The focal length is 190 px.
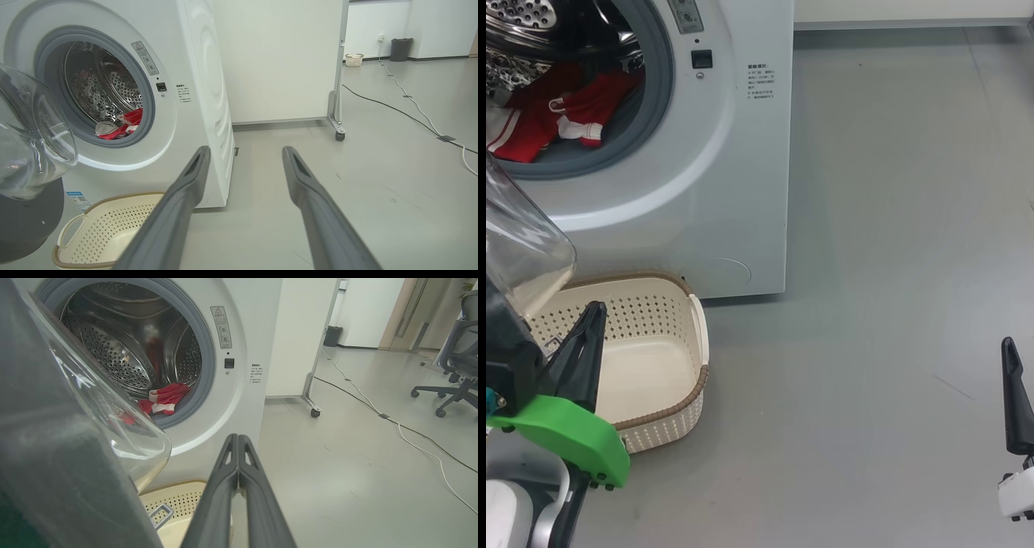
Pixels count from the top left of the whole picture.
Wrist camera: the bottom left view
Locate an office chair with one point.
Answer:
(461, 357)

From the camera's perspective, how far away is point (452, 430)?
1130 mm

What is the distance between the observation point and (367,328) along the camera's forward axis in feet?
9.532

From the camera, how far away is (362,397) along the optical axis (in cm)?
145.8

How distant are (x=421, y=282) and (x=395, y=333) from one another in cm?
76.3

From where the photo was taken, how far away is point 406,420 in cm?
118.3

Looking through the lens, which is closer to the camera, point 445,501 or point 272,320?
point 272,320

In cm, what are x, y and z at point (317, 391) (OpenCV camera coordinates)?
(62.7, -16.5, 148.7)

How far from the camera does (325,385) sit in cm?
161.5

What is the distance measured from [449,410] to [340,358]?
1.346 m

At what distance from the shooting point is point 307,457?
84.2 cm

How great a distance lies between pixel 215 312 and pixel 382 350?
3.980 metres

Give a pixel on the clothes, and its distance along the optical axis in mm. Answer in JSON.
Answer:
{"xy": [166, 398], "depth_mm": 478}

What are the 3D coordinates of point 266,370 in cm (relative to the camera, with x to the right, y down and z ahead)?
(6.3, -9.5, 43.0)

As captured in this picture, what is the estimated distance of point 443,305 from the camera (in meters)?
2.828

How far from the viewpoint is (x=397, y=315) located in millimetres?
2891

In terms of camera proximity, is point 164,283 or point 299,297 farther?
point 299,297

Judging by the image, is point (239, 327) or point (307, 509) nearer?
point (239, 327)

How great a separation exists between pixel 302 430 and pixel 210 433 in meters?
0.681
